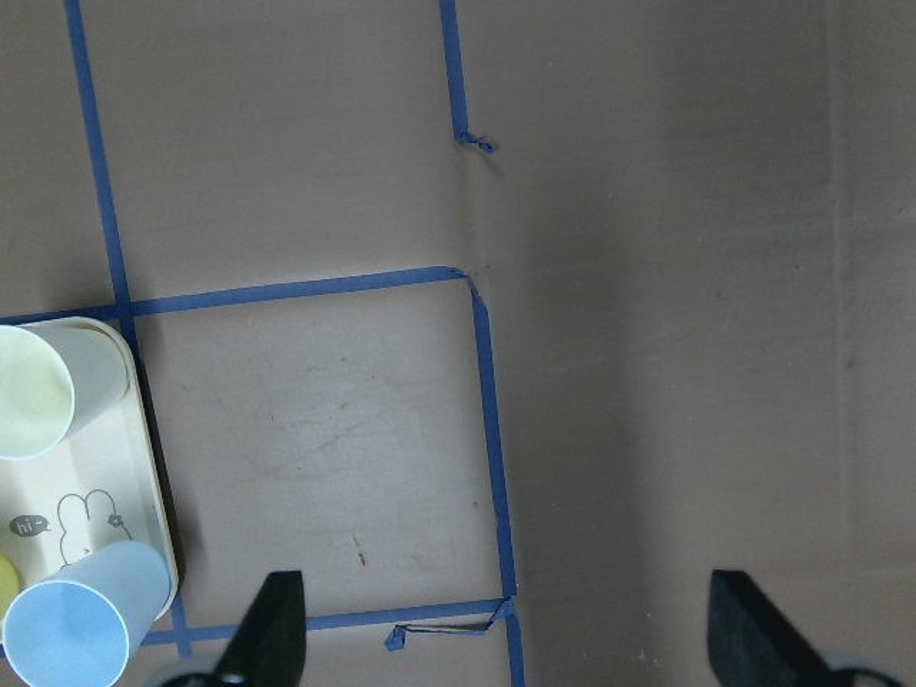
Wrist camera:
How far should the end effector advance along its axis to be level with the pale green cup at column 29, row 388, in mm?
Along where the gripper points, the separation between its tips and the pale green cup at column 29, row 388 is 292 millimeters.
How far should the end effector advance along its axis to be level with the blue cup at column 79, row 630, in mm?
Along where the gripper points, the separation between its tips and the blue cup at column 79, row 630 is 260 millimeters.
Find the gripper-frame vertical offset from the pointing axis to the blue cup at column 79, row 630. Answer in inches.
The gripper's vertical error to the blue cup at column 79, row 630, expressed in its own frame, is 6.4 inches down.
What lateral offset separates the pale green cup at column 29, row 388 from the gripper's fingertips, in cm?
To line the gripper up with the pale green cup at column 29, row 388, it needs to move 31.1 centimeters left.
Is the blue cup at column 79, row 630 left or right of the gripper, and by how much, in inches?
The left-right offset of the blue cup at column 79, row 630 with respect to the end effector is 10.6 inches left.
